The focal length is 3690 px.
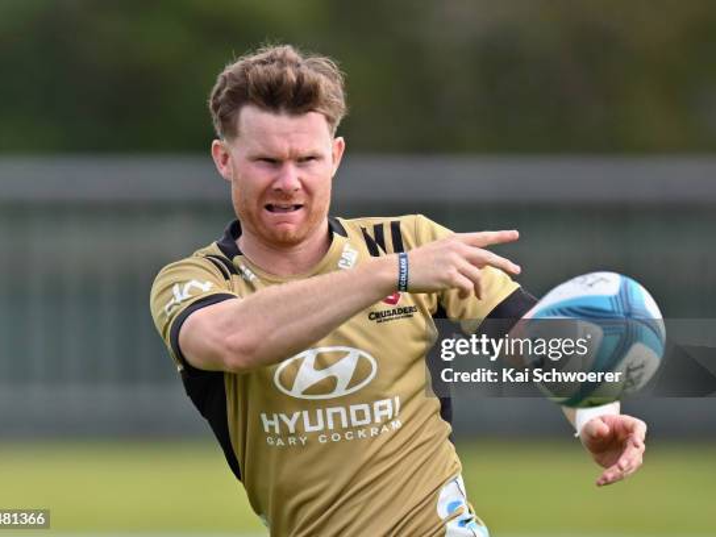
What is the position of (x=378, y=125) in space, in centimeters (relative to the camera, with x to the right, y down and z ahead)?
(27, -192, 4947)

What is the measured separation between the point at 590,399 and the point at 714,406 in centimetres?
1754

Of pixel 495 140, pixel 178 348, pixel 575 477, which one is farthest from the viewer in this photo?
pixel 495 140

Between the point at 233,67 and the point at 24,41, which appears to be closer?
the point at 233,67

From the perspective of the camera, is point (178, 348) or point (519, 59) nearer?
point (178, 348)

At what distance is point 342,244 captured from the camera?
44.7 feet

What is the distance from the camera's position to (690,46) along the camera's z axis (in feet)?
165

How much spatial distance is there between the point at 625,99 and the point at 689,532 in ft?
81.0

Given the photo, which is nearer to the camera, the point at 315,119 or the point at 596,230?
the point at 315,119

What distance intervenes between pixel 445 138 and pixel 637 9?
11.8ft

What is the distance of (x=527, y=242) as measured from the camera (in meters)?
31.5

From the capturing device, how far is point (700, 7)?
50257mm

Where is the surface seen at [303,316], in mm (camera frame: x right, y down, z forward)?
(-177, 156, 11976)

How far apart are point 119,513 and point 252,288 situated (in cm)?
1260

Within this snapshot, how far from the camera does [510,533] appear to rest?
24.2 m

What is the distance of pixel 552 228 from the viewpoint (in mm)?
31893

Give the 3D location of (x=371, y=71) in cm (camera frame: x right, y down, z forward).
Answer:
(19, -267, 5000)

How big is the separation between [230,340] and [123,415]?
64.5 feet

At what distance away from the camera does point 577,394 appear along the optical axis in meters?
13.2

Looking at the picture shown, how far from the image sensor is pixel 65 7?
50838 millimetres

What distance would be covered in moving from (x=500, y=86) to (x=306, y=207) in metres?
36.1

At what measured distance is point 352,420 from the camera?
13.1m

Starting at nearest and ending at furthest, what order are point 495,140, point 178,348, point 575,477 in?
point 178,348
point 575,477
point 495,140
